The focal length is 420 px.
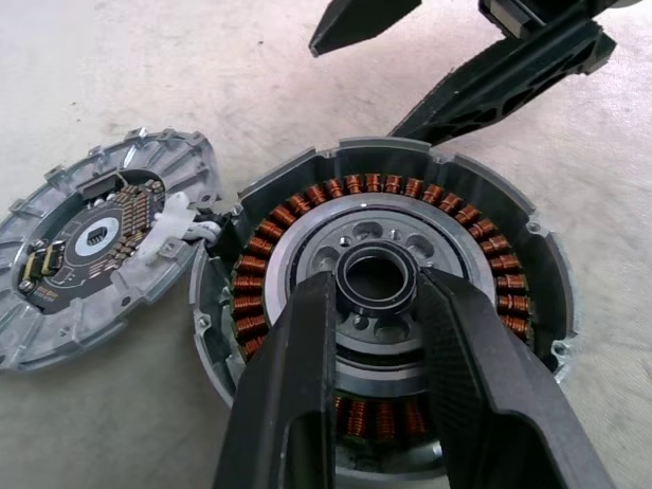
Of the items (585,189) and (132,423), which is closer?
(132,423)

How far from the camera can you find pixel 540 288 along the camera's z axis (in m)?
0.107

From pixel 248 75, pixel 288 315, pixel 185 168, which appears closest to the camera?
pixel 288 315

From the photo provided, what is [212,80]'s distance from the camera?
0.200 meters

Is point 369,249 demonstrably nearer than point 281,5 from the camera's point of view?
Yes

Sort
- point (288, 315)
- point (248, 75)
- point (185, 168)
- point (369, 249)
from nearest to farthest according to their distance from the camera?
1. point (288, 315)
2. point (369, 249)
3. point (185, 168)
4. point (248, 75)

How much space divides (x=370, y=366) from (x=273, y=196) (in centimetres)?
5.7

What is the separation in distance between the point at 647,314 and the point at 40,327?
0.572 feet

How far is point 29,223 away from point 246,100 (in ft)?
0.330

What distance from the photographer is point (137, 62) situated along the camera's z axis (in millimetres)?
211

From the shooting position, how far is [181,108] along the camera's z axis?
0.189 metres

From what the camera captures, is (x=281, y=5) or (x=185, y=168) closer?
(x=185, y=168)

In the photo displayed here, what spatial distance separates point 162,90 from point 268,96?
0.170ft

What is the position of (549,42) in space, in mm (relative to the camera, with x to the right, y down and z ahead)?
(70, -64, 128)

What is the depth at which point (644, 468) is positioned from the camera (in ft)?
0.327

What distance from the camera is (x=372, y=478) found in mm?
83

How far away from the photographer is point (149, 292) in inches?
4.18

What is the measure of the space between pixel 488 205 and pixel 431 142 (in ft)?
0.108

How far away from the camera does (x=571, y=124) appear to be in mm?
169

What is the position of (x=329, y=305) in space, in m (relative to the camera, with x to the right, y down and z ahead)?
(0.001, 0.012, 0.082)

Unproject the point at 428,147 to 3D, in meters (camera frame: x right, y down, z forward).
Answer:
(0.030, -0.029, 0.122)

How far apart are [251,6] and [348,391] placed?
22.9cm

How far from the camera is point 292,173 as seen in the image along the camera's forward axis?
123 millimetres
